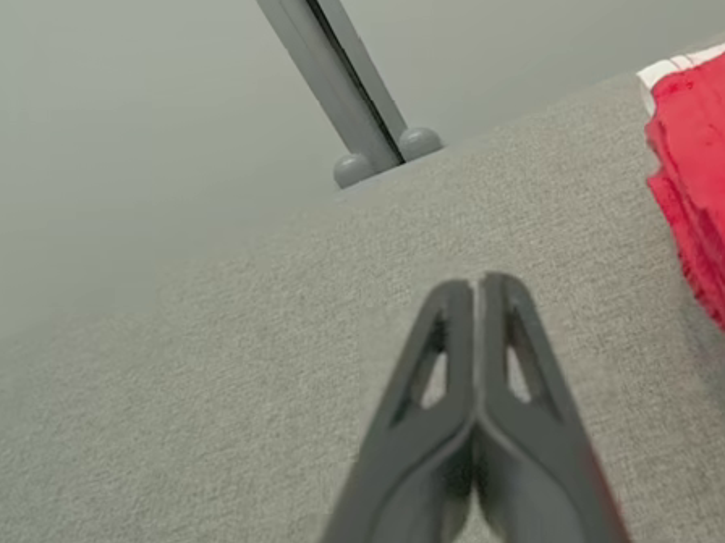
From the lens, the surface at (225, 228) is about 84 cm away.
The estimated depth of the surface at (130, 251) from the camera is 87 cm.
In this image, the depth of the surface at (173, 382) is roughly 36 cm.
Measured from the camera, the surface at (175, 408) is 34 cm away.
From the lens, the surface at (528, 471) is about 7 cm away.
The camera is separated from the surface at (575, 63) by 71 cm.
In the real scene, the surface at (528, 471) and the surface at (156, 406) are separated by 29 cm, point to point.
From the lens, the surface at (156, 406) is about 35 cm away.
